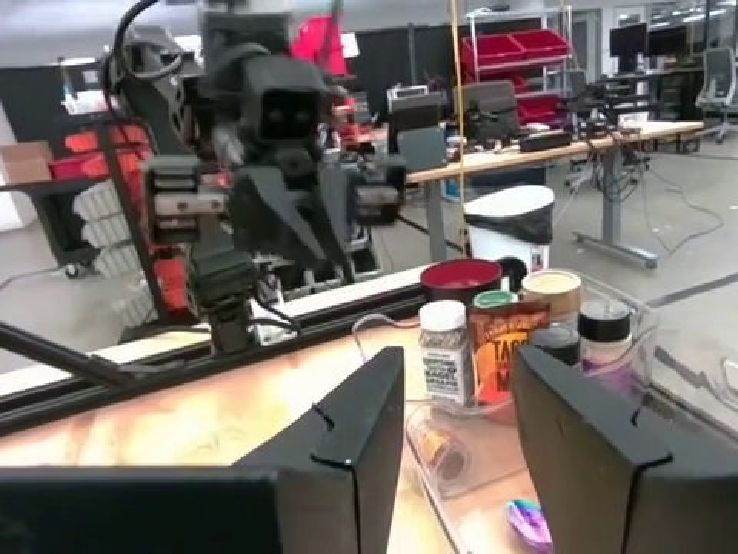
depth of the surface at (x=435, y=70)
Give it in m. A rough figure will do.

About 4.62 m.

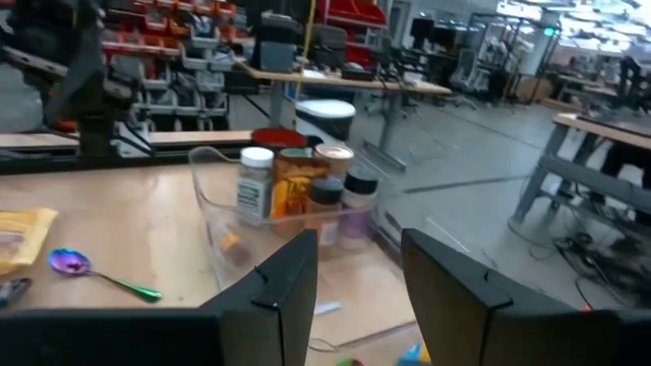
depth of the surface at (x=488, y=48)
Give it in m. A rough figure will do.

About 5.82 m.

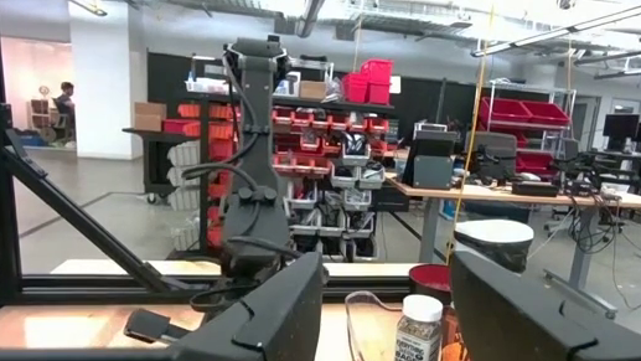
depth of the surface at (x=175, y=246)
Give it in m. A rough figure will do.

About 2.87 m.

